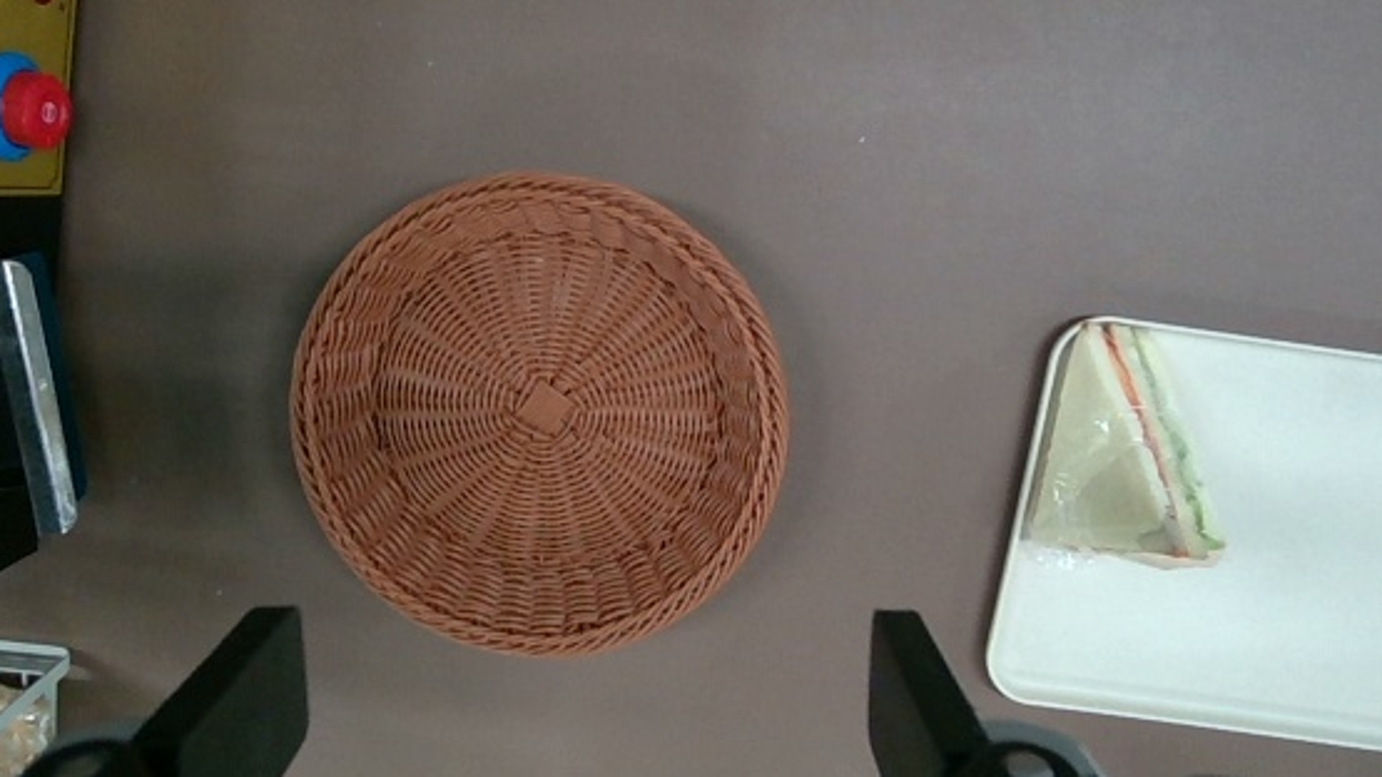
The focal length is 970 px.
To place the tray located at (1311, 638) at the basket located at (541, 389), which direction across the image would it travel, left or right?
(A) right (B) left

B

The sandwich stays where it is. Does the basket located at (541, 389) need to be moved left or right to reach it?
(A) right (B) left

A

I need to know whether the basket located at (541, 389) is too wide for fingers that open to 10 centimetres. Is it?
(A) No (B) Yes

B

To get the tray located at (1311, 638) to the basket located at (541, 389), which way does it have to go in the frame: down or up?
(A) down (B) up

B

